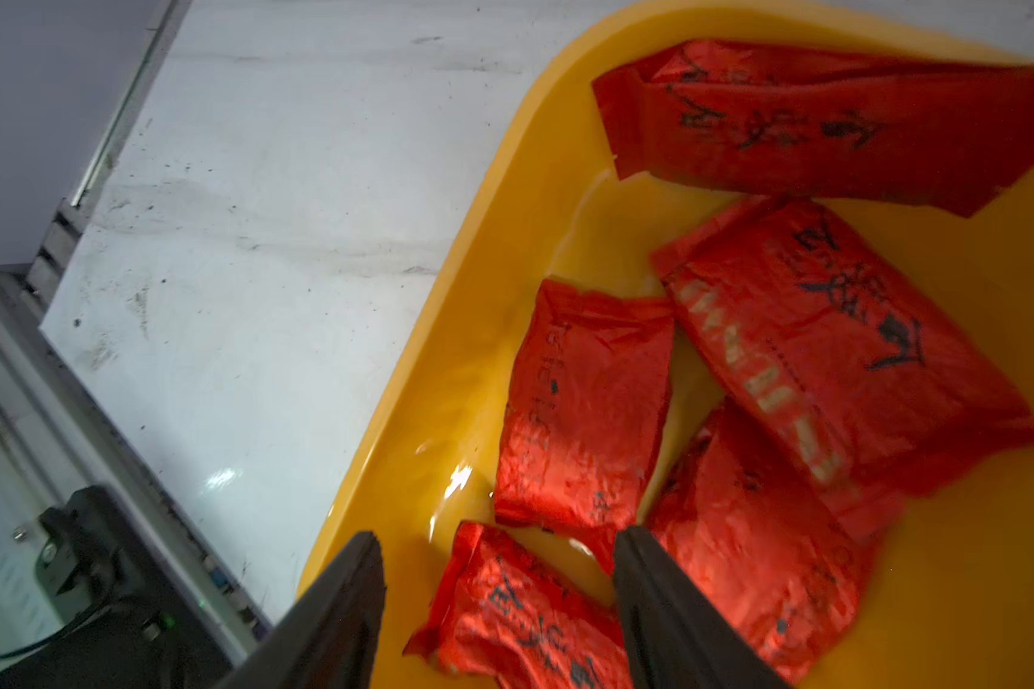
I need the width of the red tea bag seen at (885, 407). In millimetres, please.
54 millimetres
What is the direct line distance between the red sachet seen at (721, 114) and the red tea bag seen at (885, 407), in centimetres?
8.8 centimetres
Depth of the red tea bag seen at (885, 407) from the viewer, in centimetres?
11.1 centimetres
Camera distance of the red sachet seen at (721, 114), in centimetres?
11.4 centimetres
